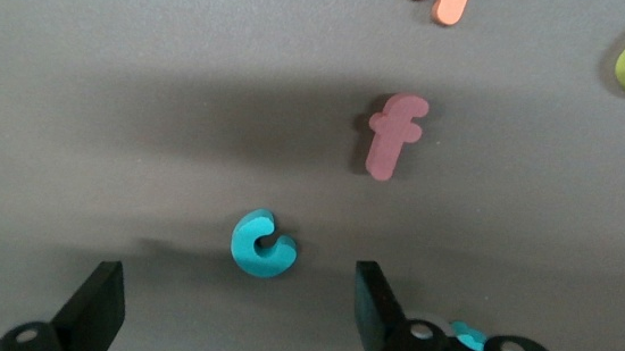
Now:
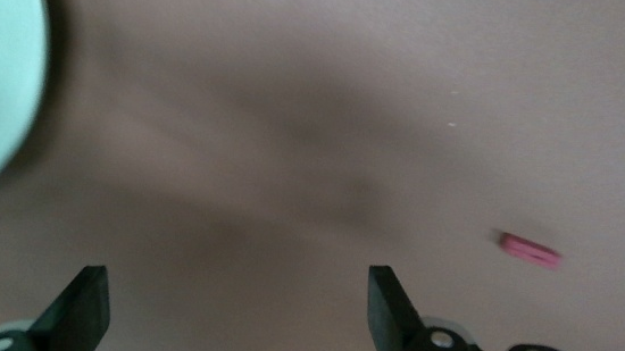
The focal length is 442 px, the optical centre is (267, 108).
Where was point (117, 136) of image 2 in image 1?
out of view
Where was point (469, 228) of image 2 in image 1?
out of view
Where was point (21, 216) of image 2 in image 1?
out of view
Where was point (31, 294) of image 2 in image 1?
out of view
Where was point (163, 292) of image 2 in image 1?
out of view
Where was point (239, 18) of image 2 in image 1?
out of view
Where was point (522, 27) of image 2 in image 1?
out of view
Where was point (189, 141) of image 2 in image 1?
out of view
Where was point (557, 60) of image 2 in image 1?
out of view
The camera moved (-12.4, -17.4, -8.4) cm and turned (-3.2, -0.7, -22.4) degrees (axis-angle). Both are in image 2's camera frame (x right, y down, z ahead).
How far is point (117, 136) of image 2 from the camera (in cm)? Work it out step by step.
In image 1: out of view, so can't triangulate
Depth: about 23.4 cm
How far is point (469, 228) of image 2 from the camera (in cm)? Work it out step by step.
In image 1: out of view, so can't triangulate
Depth: about 22.6 cm
